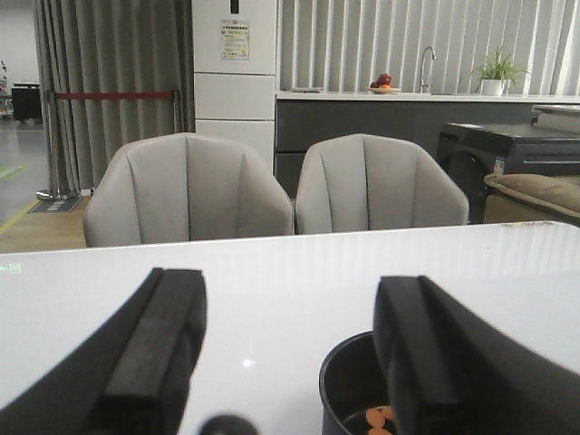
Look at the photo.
Is pixel (x=258, y=366) located more distant from the camera compared to pixel (x=155, y=145)?
=> no
what depth is pixel (x=312, y=397) at
=> 462 mm
Which one is less deep in the scene, pixel (x=88, y=211) or pixel (x=403, y=329)?
=> pixel (x=403, y=329)
What depth would a depth sensor at the camera report for pixel (x=274, y=386)?
=> 478 mm
910 mm: is pixel (x=343, y=140) farther than that from the camera?
=> yes
